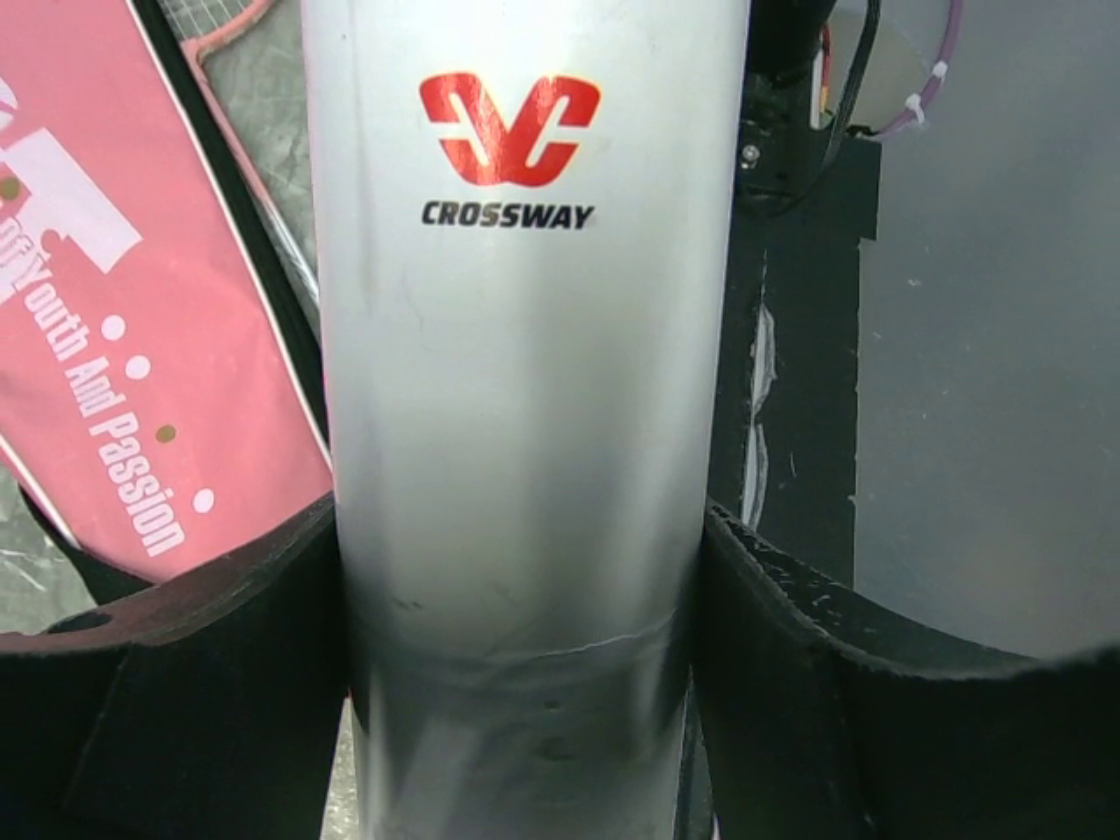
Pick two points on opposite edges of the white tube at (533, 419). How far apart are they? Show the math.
Physical size ≈ 5.4 cm
Endpoints: (331, 419), (709, 419)
Apparent size = 709 − 331 = 378 px
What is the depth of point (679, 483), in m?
0.099
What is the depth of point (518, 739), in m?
0.100
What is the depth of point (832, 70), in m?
0.408
